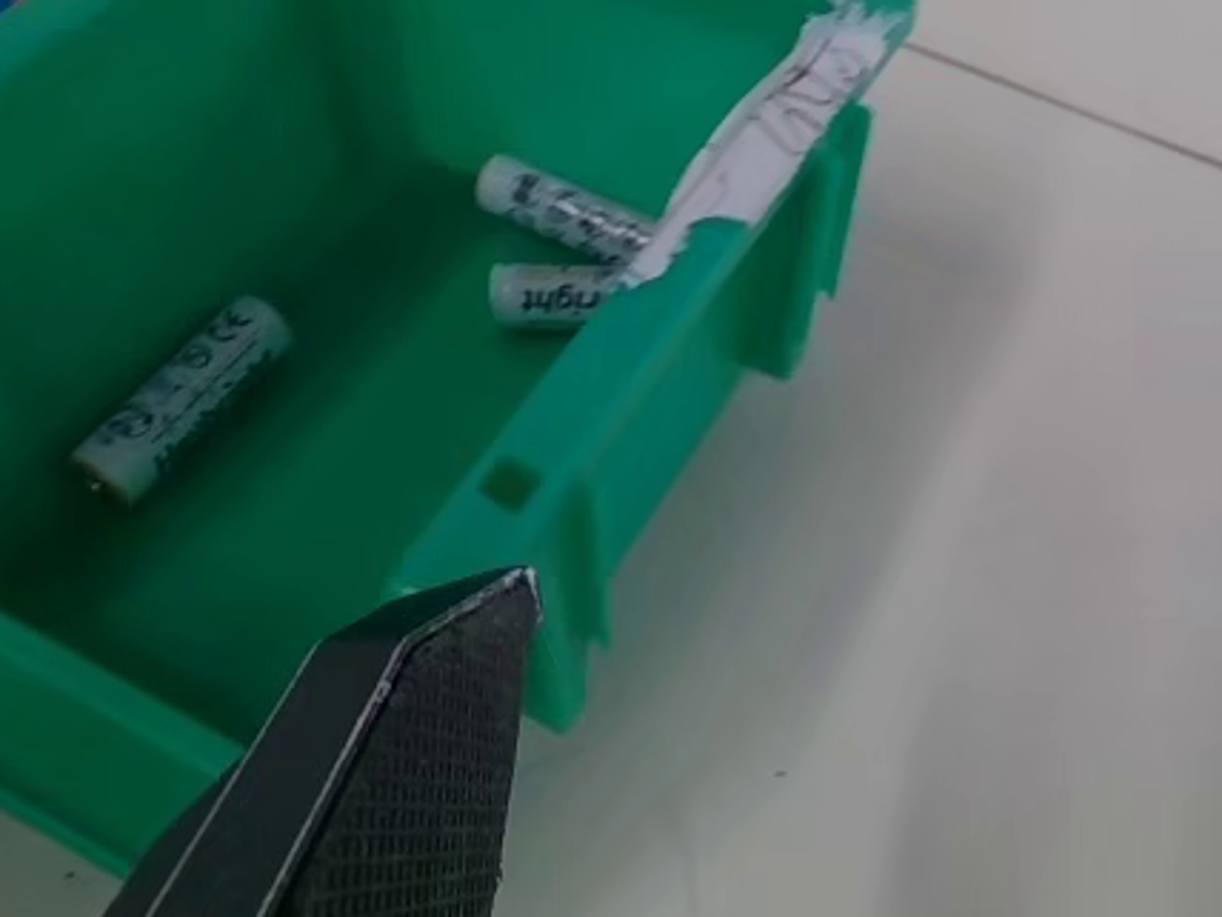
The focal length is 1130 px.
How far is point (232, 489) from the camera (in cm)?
22.1
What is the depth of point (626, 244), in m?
0.251
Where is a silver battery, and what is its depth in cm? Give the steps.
Location: (124, 458)
Edge pixels: (95, 487), (273, 309)
Apparent size = sqrt((273 - 95)^2 + (487 - 309)^2) = 252 px
Actual size: about 5.0 cm
Depth = focal length * actual size / apparent size = 1130 * 5.0 / 252 = 22.4 cm
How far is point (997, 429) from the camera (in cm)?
24.3
